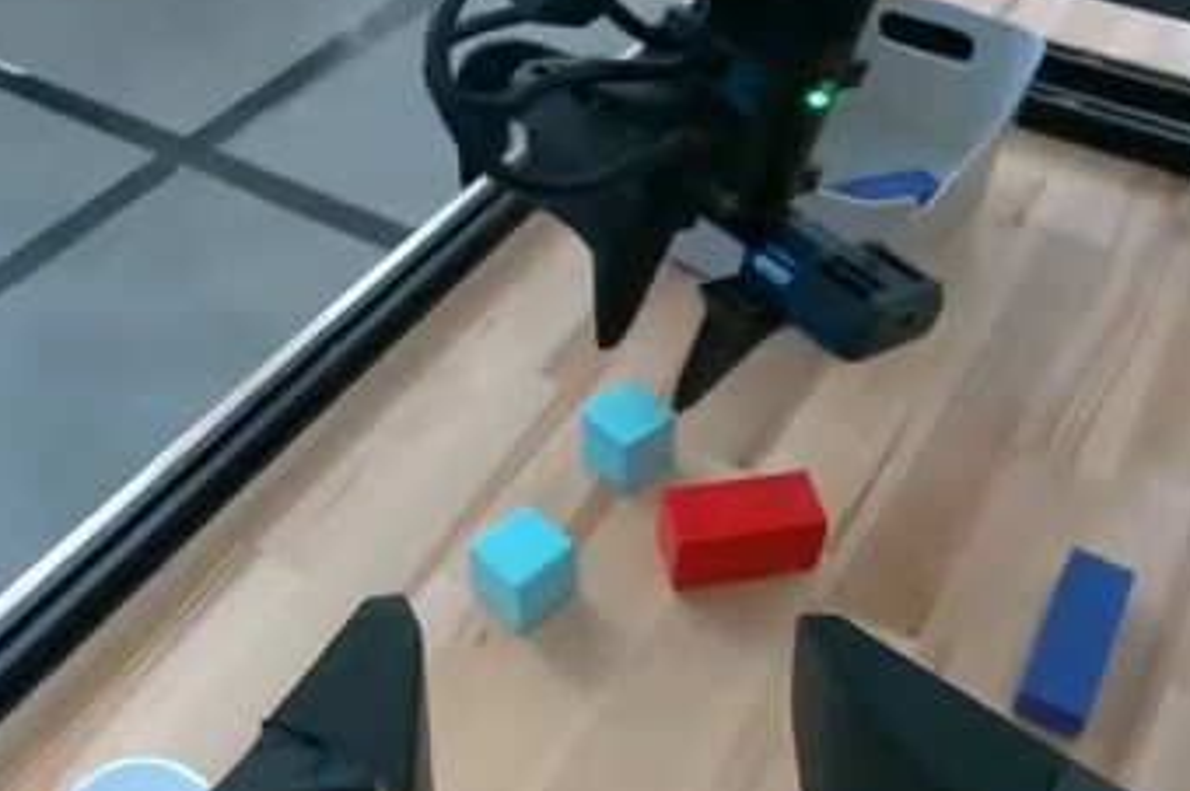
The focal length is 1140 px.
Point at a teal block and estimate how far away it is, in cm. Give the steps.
Position in the image: (523, 551)
Opposite edges: (487, 531), (561, 605)
Span in pixels = sqrt((561 - 487)**2 + (605 - 531)**2) = 105 px
Actual span ~ 4.0 cm
Distance from the camera = focal length * actual span / span in pixels = 1140 * 4.0 / 105 = 43.4 cm
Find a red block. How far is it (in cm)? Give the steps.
Position in the image: (743, 523)
Opposite edges: (659, 540), (826, 518)
Span in pixels = sqrt((826 - 659)**2 + (540 - 518)**2) = 168 px
Actual span ~ 6.4 cm
Distance from the camera = focal length * actual span / span in pixels = 1140 * 6.4 / 168 = 43.4 cm
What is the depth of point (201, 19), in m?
2.486
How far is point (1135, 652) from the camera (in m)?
0.431
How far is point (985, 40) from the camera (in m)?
0.598
